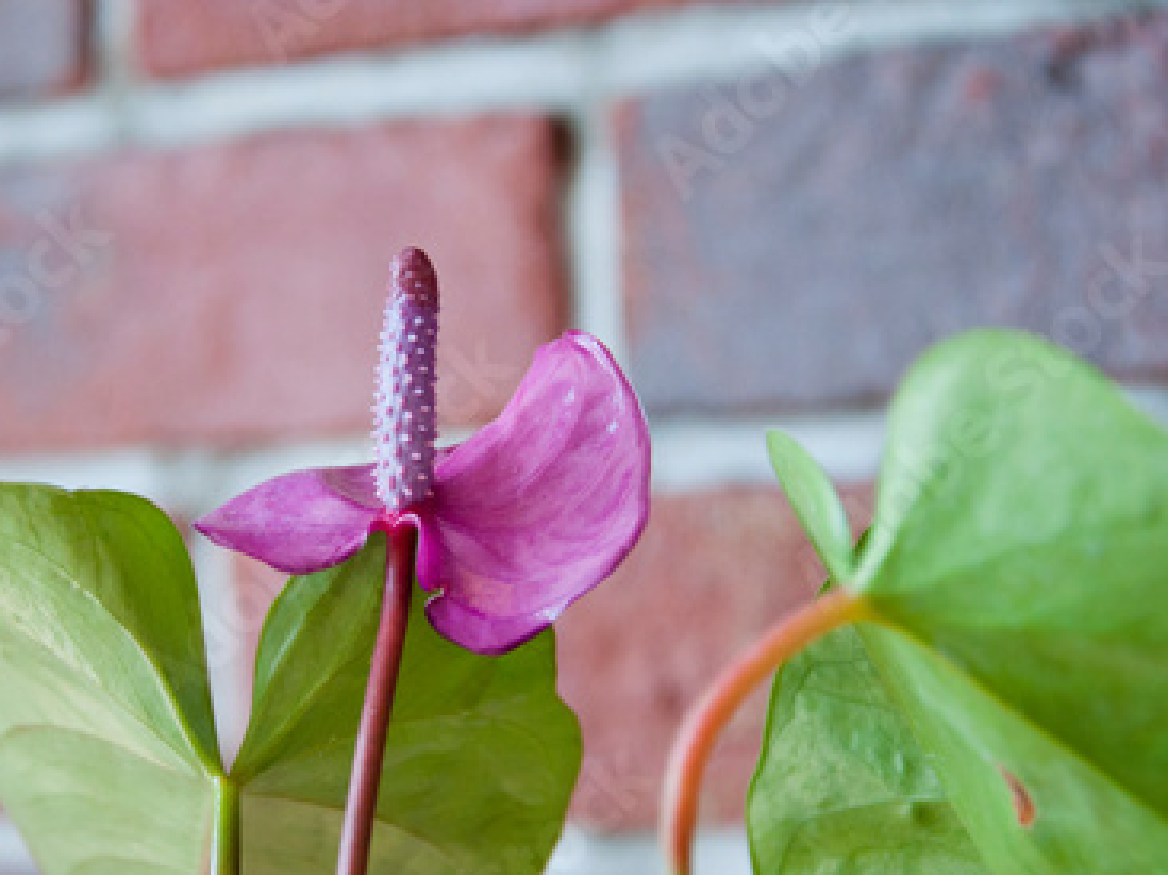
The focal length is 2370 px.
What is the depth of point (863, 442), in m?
0.577
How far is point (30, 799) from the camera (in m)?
0.398
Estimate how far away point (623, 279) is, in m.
0.591
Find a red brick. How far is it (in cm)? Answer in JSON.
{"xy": [180, 289], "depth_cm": 63.6}
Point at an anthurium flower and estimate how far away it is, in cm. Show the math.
Location: (470, 490)
Endpoints: (196, 525), (649, 461)
Size in pixels = √((649 - 196)² + (525 - 461)²) = 457 px
Physical size ≈ 6.4 cm
Distance from the camera = focal length · physical size / size in pixels = 2370 · 6.4 / 457 = 33.2 cm
